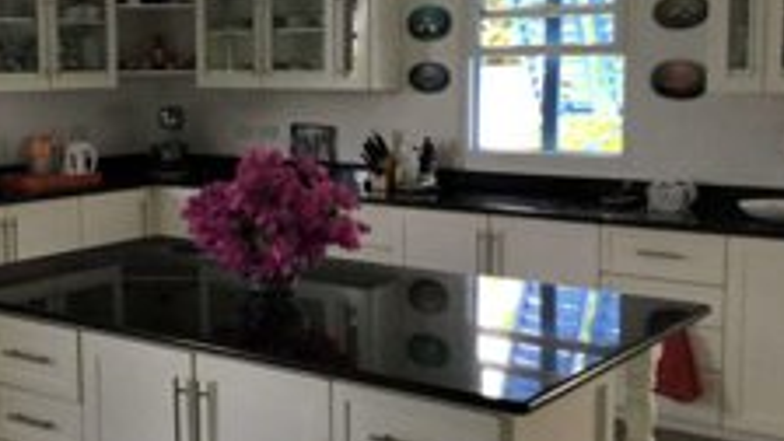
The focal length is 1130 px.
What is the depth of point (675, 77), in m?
5.32
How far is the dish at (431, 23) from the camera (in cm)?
599.1
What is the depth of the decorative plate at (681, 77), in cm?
533.4
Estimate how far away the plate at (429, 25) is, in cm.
599.1
